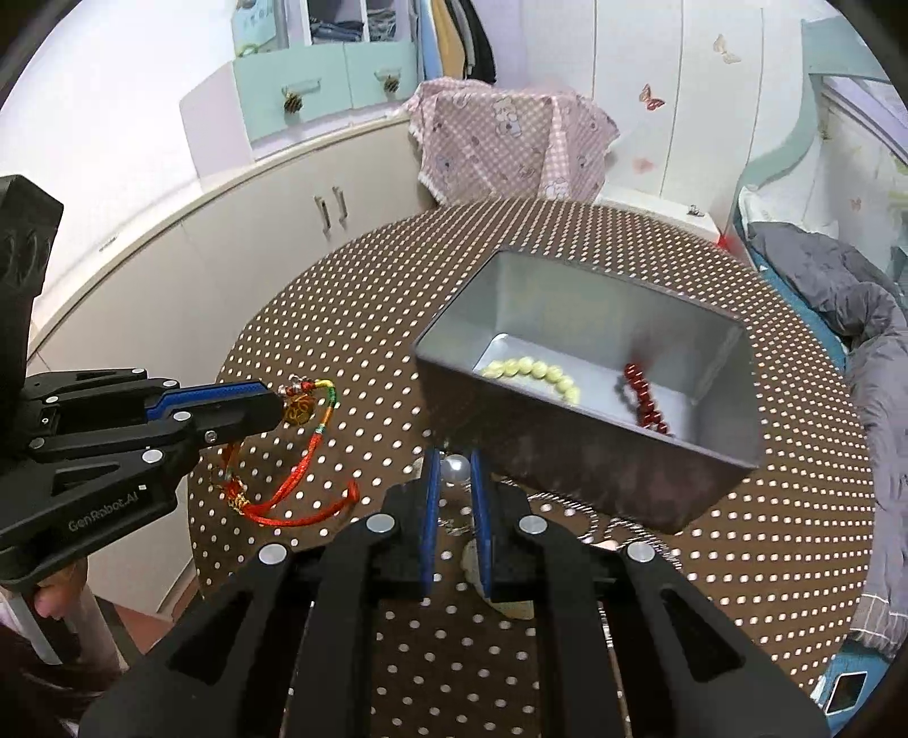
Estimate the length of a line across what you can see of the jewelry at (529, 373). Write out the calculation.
Real size ≈ 5.5 cm
Opposite edges: (491, 362), (579, 389)
Size in the image = sqrt((579 - 491)^2 + (389 - 362)^2) = 92 px
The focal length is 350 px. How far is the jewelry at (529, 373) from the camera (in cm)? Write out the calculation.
Distance = focal length * real size / size in the image = 350 * 5.5 / 92 = 20.9 cm
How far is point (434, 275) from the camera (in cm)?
29.3
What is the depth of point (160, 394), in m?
0.110
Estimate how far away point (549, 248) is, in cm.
31.6
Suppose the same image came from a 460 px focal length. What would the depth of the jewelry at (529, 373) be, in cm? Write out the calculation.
Distance = focal length * real size / size in the image = 460 * 5.5 / 92 = 27.5 cm
